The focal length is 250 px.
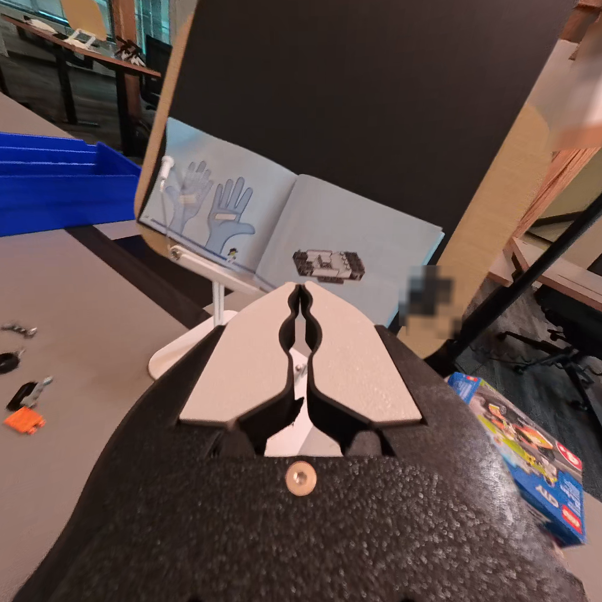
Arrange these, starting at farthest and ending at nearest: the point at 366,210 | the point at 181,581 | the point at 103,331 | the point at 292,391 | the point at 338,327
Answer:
the point at 103,331, the point at 366,210, the point at 338,327, the point at 292,391, the point at 181,581

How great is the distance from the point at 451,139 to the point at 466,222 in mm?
67

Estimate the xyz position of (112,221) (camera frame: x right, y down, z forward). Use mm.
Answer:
(-410, -173, 549)

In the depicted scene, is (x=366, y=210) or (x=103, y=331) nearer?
(x=366, y=210)

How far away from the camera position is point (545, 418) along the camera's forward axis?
1553 millimetres

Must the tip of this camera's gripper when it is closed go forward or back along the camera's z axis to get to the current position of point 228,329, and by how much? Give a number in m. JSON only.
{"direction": "back", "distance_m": 0.050}

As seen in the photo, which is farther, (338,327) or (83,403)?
(83,403)

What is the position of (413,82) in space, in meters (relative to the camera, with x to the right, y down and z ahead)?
(0.090, -0.175, 0.202)

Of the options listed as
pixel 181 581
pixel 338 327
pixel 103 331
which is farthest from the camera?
pixel 103 331

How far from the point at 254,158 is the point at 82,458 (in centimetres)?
32.7

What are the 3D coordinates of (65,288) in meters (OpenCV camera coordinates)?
(-0.357, -0.019, 0.383)

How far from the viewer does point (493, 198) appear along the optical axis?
0.671 feet

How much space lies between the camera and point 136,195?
0.266 m

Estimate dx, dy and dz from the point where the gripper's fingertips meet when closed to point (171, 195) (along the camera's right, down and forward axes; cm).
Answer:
(-12.9, -9.7, 10.8)

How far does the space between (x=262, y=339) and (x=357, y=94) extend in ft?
0.755

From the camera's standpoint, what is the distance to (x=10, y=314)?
32.7cm

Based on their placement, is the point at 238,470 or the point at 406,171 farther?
the point at 406,171

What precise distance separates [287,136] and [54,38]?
357.1 centimetres

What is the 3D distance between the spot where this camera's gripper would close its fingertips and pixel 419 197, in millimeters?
144

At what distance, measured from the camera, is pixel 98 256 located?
457 mm

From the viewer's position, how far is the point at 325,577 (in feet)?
0.126

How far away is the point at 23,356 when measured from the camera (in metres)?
0.294

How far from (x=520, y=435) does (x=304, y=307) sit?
1.470 ft

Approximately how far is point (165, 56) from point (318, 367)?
4.602 m

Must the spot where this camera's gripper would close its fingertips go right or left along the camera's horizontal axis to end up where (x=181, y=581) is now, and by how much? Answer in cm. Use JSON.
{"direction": "left", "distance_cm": 1.8}

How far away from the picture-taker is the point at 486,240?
0.210 m

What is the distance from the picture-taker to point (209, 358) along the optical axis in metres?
0.081
